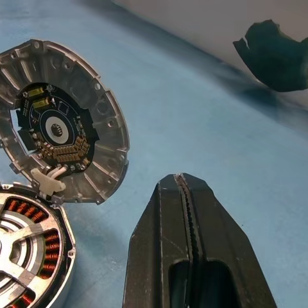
The distance from the camera to the surface at (180, 145) is twelve inches.
Straight-line distance, the surface at (207, 164) to the lid at (52, 129): eight inches.
In terms of distance to the camera, between the surface at (188, 275) and the lid at (52, 129) the larger belongs to the lid at (52, 129).
The segment joining the surface at (7, 71) and the surface at (188, 275) has a length of five inches.
Seen from the camera, the surface at (7, 71) lies at a depth of five inches.
Comparing how far the surface at (207, 164) and the surface at (49, 87) are from the camera, the nearer is the surface at (49, 87).
The surface at (183, 218) sits three inches from the camera.
